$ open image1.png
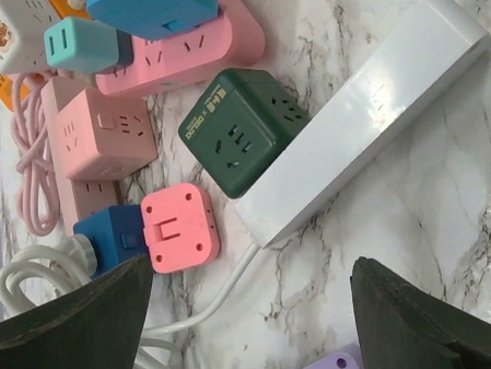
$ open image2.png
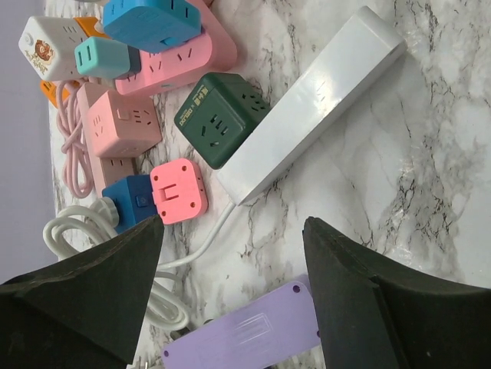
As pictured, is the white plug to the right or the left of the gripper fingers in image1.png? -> right
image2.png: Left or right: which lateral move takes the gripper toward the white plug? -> right
